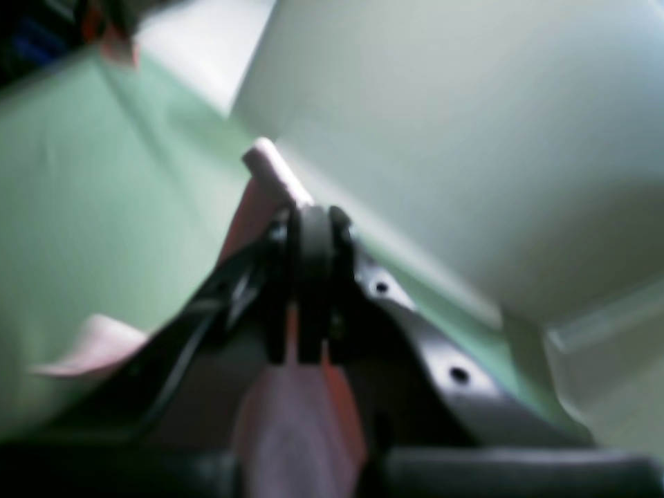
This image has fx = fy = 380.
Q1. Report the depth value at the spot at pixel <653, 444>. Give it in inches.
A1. 24.0

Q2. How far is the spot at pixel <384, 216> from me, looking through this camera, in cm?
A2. 71.1

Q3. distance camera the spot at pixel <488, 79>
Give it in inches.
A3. 21.0

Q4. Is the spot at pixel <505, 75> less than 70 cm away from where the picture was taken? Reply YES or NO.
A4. YES

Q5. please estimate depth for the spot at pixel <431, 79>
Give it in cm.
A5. 54.7

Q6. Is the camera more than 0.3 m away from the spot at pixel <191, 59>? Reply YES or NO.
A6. YES

